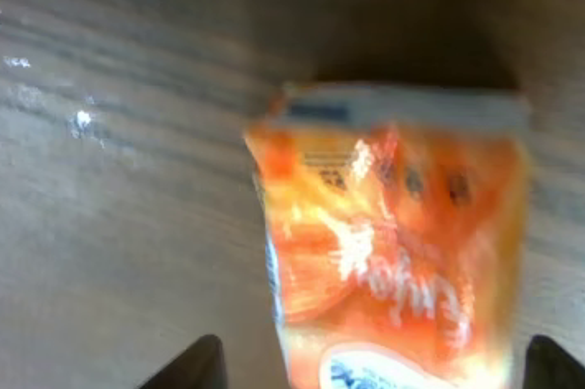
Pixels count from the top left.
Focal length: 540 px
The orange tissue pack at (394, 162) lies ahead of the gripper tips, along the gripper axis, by 0.6cm.
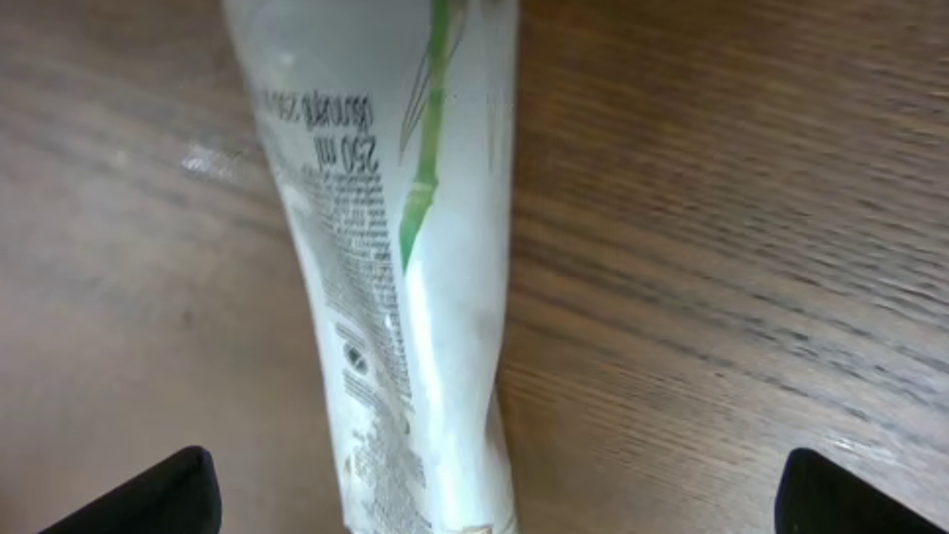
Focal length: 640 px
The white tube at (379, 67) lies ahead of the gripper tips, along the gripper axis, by 3.0cm.
